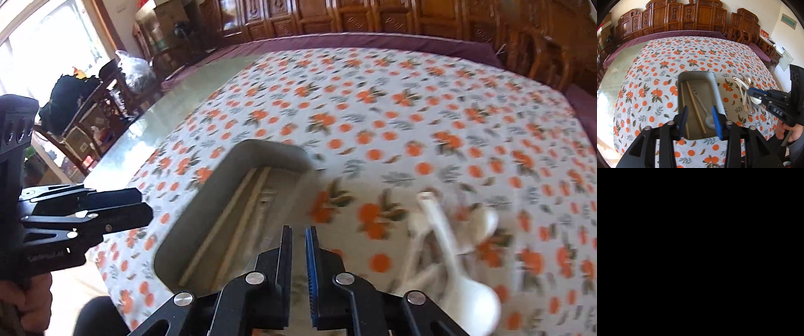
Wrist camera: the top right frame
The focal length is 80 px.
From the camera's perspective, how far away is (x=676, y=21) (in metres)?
0.844

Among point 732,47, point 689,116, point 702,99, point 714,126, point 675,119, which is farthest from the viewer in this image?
point 732,47

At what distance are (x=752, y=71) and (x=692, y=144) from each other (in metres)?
0.492

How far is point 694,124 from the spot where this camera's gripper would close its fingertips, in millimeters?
120

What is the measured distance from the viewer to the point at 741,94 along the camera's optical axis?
29.2cm

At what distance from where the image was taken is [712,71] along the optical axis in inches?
13.95

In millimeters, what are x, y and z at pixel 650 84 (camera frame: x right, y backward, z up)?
(-203, -278, 15)

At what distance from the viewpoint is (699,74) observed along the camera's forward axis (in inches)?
11.00

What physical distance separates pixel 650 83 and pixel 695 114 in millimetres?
217

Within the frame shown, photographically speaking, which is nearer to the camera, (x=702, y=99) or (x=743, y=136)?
(x=743, y=136)

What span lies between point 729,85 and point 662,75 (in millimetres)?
287

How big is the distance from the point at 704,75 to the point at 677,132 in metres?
0.237

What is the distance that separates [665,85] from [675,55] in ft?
0.650

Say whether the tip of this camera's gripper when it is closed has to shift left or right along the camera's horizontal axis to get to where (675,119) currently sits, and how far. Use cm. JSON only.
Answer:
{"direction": "left", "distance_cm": 3.0}

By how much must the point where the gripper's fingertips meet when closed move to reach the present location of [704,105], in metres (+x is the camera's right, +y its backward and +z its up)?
(0.012, -0.123, -0.024)

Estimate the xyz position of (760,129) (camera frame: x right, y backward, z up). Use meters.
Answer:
(0.246, -0.222, -0.171)

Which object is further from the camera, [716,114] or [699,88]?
[699,88]

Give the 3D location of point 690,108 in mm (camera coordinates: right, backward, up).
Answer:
(-32, -249, -65)

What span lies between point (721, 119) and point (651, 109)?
0.778 feet

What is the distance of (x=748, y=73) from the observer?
0.390 metres

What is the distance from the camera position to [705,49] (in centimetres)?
45.9

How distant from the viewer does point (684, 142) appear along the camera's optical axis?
7.42 inches

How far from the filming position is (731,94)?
0.297 meters

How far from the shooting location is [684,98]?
264 mm

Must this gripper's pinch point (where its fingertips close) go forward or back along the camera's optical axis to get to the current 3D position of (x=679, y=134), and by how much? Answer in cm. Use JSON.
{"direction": "back", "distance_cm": 6.0}

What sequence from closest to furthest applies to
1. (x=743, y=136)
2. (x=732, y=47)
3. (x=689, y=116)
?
(x=743, y=136)
(x=689, y=116)
(x=732, y=47)
